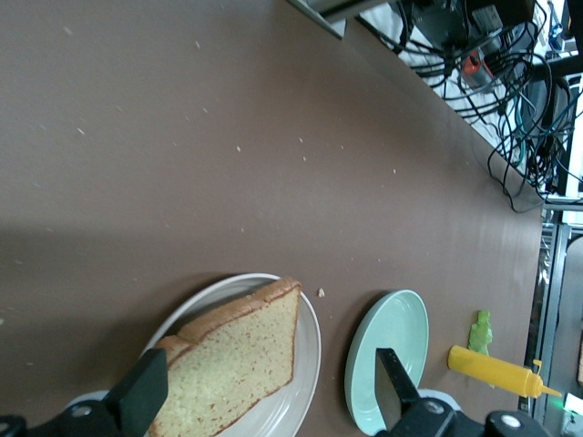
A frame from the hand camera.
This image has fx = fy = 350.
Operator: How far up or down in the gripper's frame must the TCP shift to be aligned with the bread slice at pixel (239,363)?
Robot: down by 0.057m
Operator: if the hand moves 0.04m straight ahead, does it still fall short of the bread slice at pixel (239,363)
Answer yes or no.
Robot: yes
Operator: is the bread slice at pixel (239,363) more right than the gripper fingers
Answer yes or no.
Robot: no
